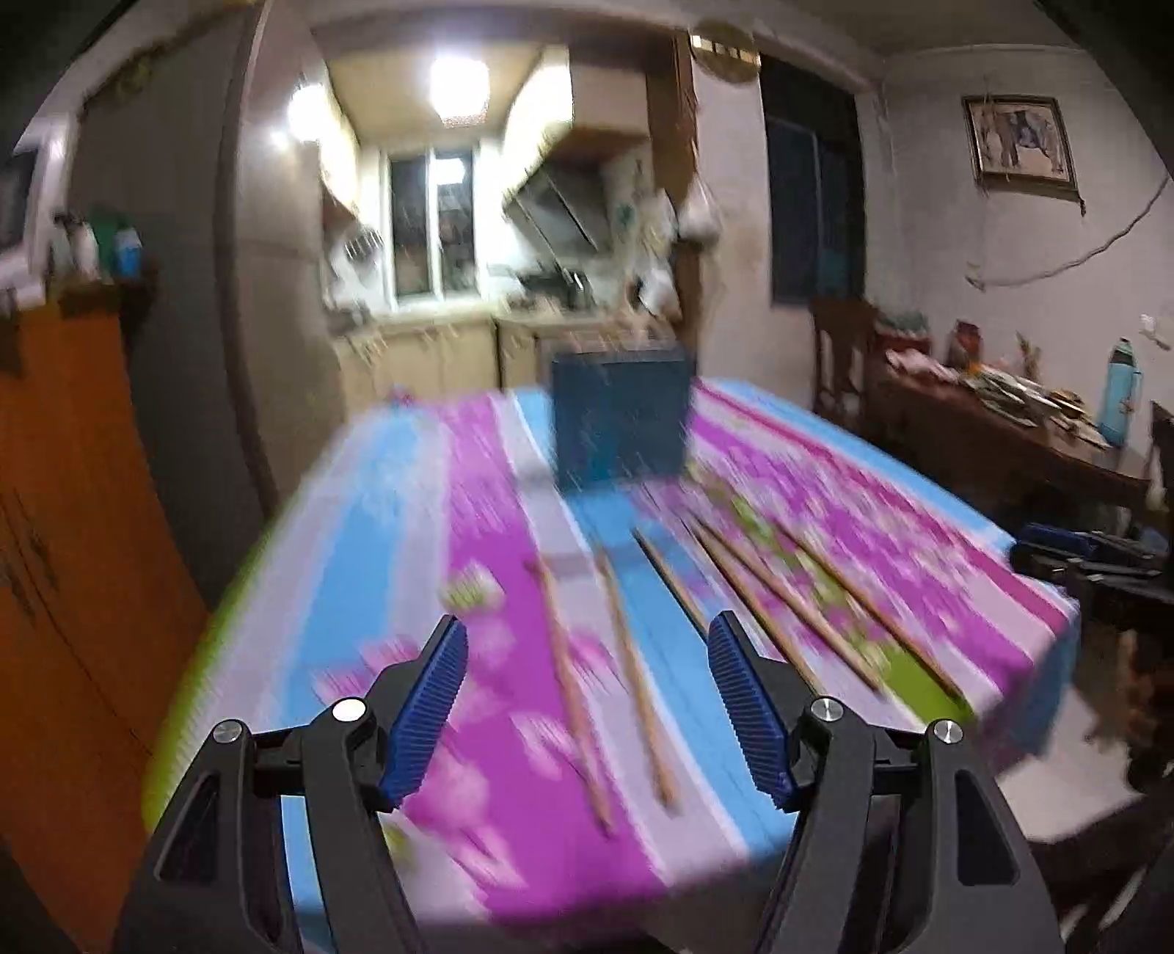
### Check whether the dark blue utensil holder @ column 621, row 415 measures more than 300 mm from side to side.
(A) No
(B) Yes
(A) No

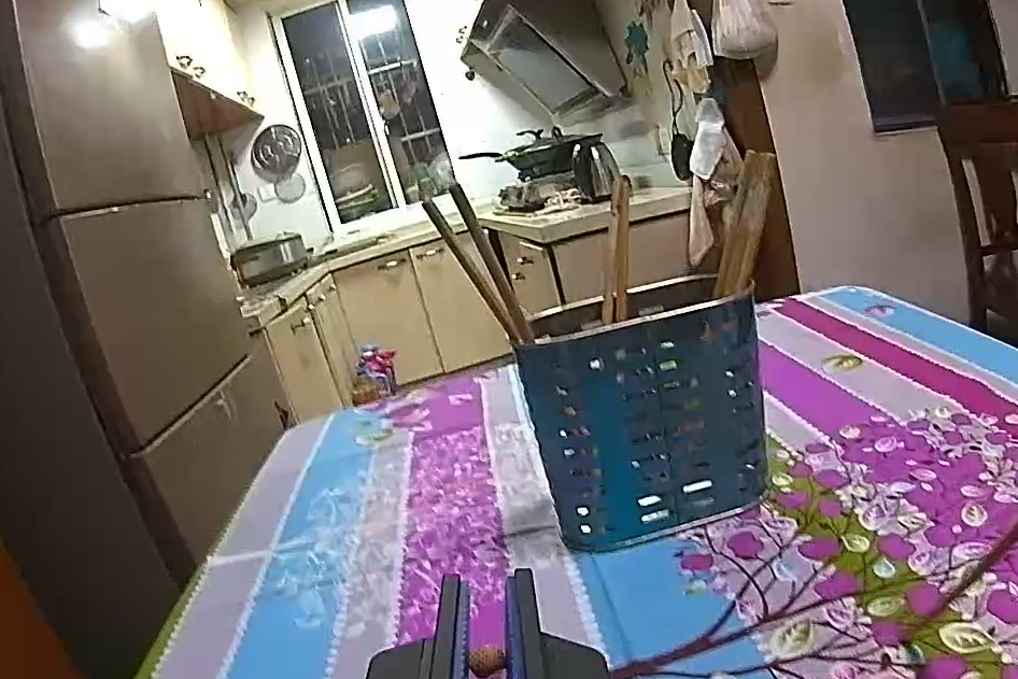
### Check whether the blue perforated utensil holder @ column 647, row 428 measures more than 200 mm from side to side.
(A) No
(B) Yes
(A) No

